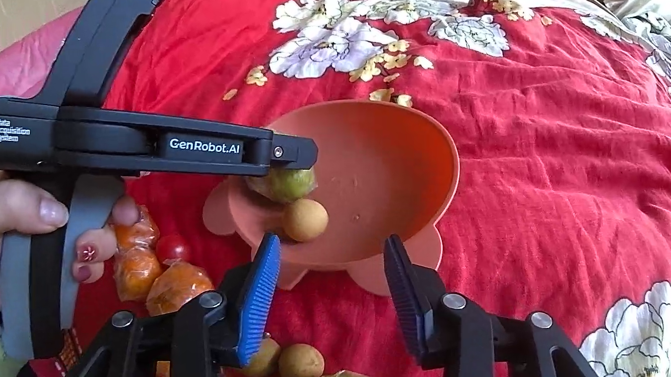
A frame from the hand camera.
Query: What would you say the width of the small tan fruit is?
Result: 0.028 m.
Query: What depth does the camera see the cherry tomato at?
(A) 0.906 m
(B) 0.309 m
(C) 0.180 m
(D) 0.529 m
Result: (C)
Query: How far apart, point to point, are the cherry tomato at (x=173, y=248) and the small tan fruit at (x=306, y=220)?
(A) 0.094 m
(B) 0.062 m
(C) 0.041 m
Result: (A)
